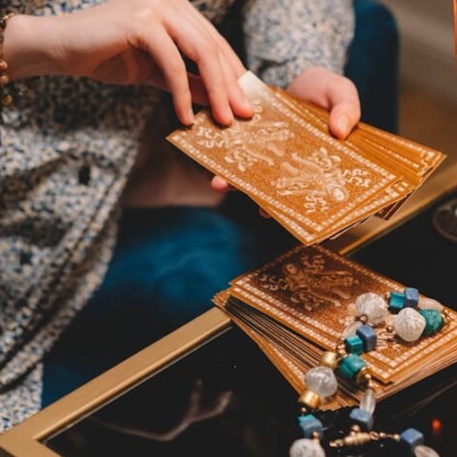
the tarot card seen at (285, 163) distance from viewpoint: 0.859 meters
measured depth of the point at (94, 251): 0.987 meters
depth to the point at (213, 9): 1.009 meters
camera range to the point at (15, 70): 0.899 meters
